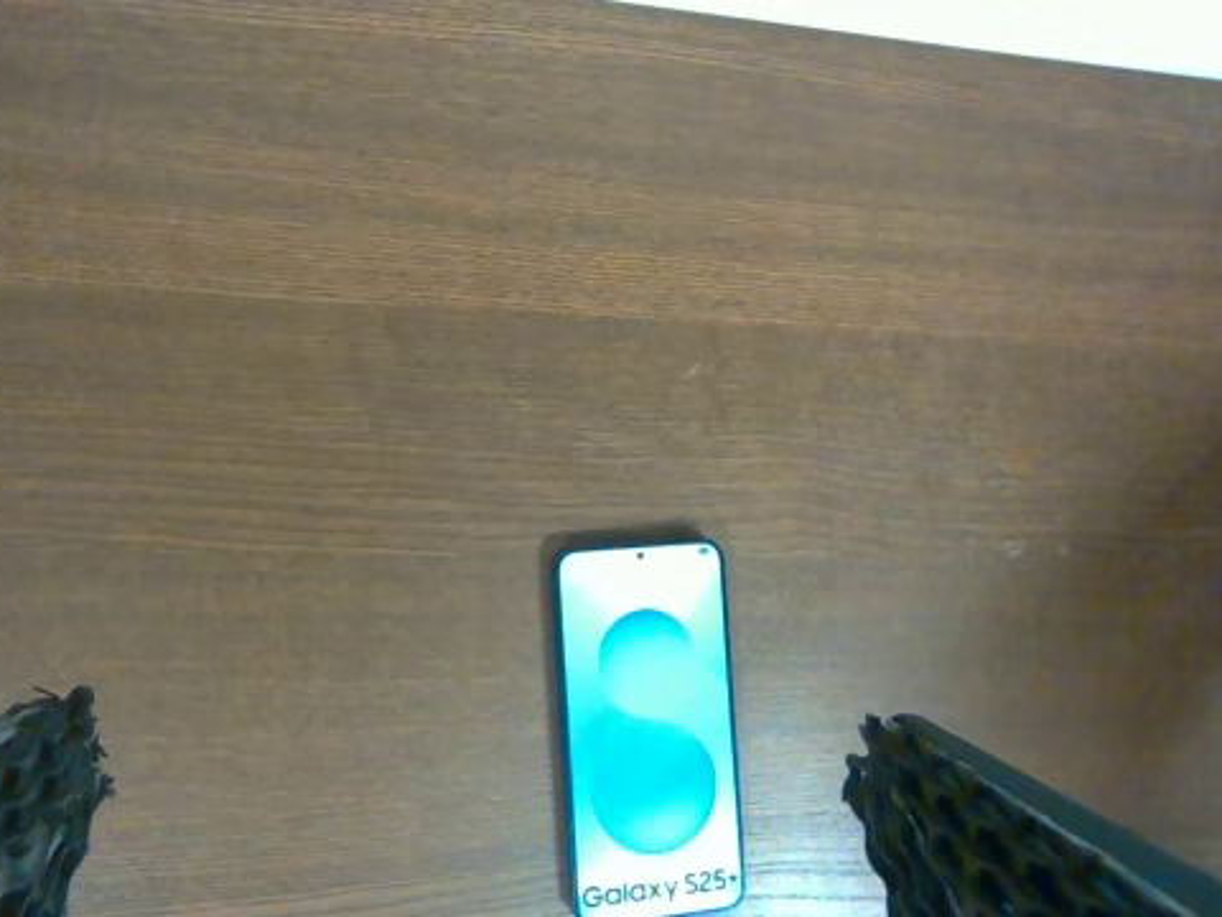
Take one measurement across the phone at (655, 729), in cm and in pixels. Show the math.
Physical span ≈ 7.4 cm
Endpoints: (565, 735), (733, 725)
Span in the image = √((733 − 565)² + (735 − 725)²) = 168 px
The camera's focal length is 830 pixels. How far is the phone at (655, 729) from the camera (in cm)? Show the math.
Distance from the camera = focal length × physical span / span in the image = 830 × 7.4 / 168 = 36.6 cm
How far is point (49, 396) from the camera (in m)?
0.324
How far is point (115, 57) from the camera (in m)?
0.338
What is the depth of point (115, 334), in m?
0.330
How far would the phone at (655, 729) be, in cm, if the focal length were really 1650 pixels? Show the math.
Distance from the camera = focal length × physical span / span in the image = 1650 × 7.4 / 168 = 72.7 cm
